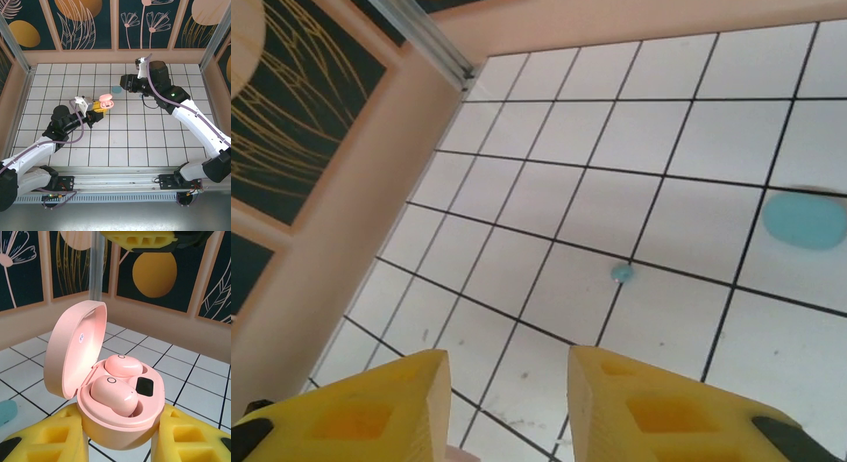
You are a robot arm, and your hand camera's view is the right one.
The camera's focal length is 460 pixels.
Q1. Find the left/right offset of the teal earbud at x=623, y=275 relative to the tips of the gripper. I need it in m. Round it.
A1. Right: 0.12 metres

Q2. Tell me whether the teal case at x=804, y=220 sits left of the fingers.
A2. No

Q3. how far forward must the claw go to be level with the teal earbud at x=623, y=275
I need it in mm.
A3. Roughly 308 millimetres

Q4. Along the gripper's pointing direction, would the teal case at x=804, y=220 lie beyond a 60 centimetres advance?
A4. No

